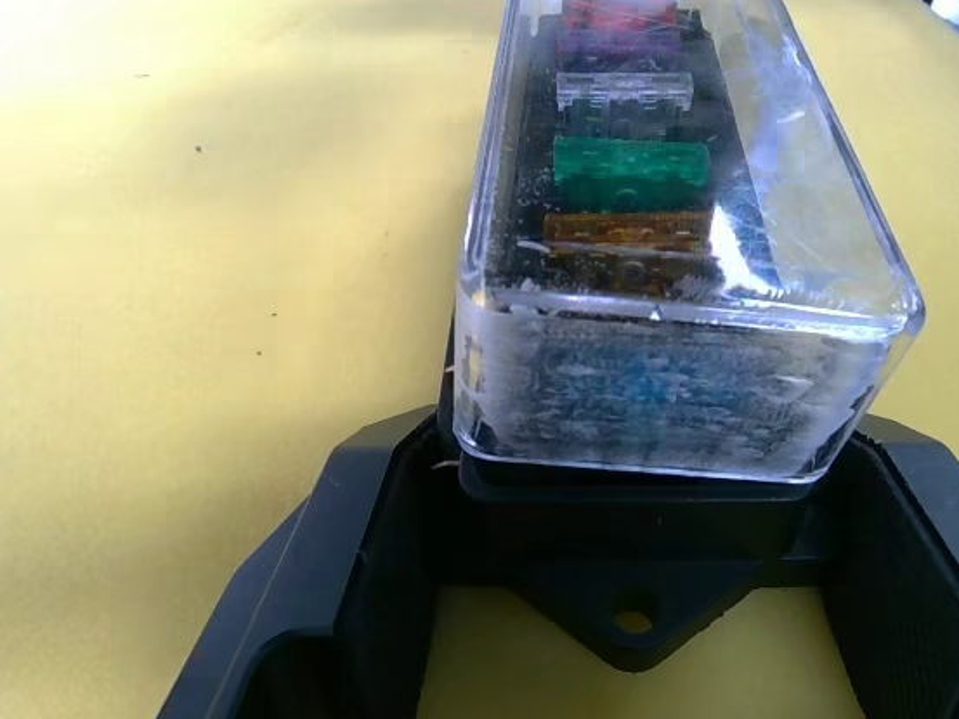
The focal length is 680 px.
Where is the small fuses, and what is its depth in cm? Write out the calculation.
Location: (633, 168)
Edge pixels: (554, 172), (708, 180)
Apparent size = √((708 − 554)² + (180 − 172)²) = 154 px
True size ≈ 1.7 cm
Distance = focal length × true size ÷ apparent size = 680 × 1.7 ÷ 154 = 7.5 cm
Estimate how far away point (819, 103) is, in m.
0.092
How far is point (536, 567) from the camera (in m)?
0.078
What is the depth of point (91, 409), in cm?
11.0
